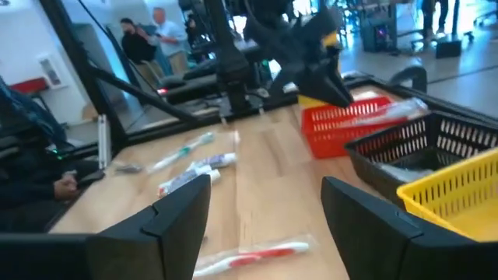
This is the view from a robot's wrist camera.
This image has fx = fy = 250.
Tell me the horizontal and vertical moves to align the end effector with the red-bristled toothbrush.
3.7 centimeters to the right, 14.8 centimeters down
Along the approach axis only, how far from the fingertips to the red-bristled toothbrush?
11.9 centimeters
